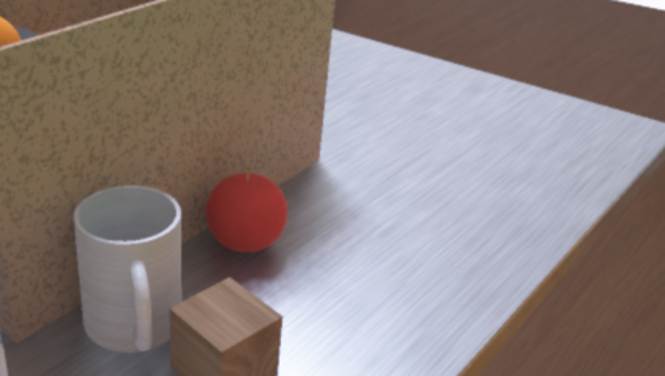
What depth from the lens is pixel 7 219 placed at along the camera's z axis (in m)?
0.46

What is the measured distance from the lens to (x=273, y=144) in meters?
0.71

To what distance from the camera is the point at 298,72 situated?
69.9 cm

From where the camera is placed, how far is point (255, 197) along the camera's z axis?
60.6cm

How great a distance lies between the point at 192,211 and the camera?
2.088 ft

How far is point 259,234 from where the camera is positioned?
0.61 metres

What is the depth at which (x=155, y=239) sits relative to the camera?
0.48m

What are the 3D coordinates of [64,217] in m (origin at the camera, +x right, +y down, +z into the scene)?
(-0.190, 0.021, 0.509)

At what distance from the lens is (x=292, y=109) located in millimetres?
713

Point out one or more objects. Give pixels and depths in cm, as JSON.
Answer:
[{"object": "block", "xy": [225, 342], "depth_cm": 46.6}]

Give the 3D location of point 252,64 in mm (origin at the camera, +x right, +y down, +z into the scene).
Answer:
(-69, -106, 632)
